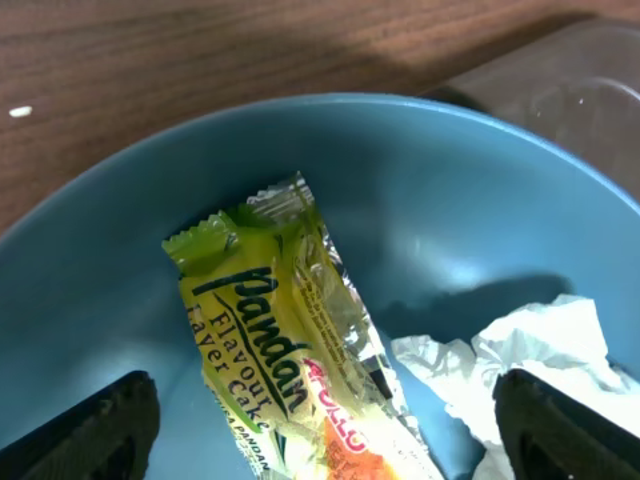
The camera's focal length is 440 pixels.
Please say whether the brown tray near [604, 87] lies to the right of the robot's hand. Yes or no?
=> Yes
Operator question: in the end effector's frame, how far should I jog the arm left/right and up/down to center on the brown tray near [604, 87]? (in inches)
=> Aligning the claw with the brown tray near [604, 87] in the gripper's frame takes 4.1 inches to the right and 2.1 inches up.
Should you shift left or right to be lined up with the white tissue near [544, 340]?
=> It's right for the white tissue near [544, 340].
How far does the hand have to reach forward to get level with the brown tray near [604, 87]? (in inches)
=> Approximately 3.8 inches.
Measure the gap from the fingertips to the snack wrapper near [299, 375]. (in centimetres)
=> The fingertips are 1.9 centimetres from the snack wrapper near [299, 375].
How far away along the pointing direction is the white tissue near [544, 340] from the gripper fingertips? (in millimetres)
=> Estimated 26 millimetres.
